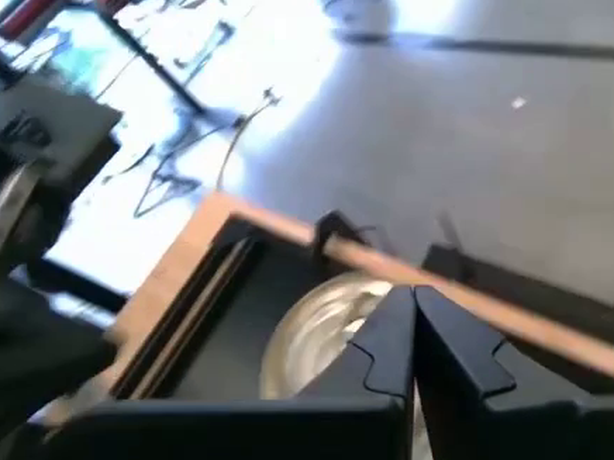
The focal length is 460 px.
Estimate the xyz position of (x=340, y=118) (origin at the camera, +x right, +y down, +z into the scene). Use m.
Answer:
(0.151, -0.493, 2.019)

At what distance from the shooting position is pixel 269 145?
7.100 ft

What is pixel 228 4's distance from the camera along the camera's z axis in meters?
2.849

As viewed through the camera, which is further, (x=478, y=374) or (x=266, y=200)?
(x=266, y=200)

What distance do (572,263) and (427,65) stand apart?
108.8 cm

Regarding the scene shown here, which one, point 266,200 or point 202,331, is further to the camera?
point 266,200

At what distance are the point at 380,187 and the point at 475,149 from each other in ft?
1.219

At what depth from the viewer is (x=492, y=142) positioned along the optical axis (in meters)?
1.540

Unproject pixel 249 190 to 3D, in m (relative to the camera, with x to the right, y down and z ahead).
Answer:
(-0.244, -0.175, 2.074)

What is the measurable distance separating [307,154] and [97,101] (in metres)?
1.200

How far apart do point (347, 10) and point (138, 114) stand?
1328 mm

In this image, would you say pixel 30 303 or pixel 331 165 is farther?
pixel 331 165

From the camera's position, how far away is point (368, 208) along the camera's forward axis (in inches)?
66.25

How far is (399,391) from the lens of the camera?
0.059 meters

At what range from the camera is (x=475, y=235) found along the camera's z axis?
141.0 centimetres

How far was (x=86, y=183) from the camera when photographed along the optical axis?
0.813 m

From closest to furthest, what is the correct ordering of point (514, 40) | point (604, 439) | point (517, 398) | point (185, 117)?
point (604, 439), point (517, 398), point (514, 40), point (185, 117)

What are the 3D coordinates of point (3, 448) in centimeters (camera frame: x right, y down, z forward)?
(-11.1, 8.1, 18.6)

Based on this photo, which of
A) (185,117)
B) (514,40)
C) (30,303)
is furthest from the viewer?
(185,117)

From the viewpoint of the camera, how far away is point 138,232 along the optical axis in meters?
2.228

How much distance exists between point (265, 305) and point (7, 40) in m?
2.028

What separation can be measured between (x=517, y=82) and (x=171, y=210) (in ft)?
5.195

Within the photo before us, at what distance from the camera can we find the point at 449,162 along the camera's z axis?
1.594 m
